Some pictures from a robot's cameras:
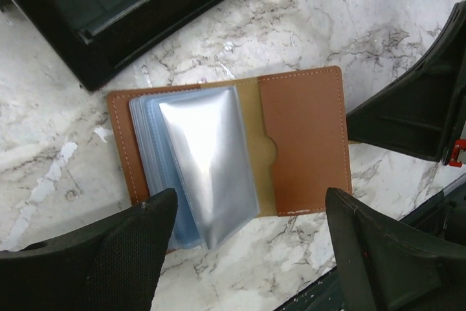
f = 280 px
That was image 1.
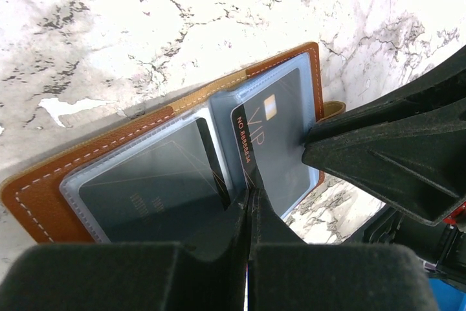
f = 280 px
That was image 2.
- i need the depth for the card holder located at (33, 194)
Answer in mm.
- 82 mm
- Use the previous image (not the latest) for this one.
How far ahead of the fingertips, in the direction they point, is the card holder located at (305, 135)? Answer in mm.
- 57 mm
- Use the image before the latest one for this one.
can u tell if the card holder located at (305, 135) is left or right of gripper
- right
